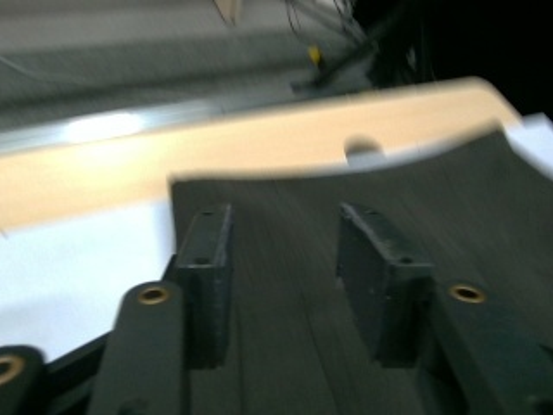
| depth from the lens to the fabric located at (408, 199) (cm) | 38.2 |
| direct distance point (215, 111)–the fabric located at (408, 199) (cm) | 113.7 |
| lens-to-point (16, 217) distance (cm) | 31.0 |
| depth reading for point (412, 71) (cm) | 152.5 |
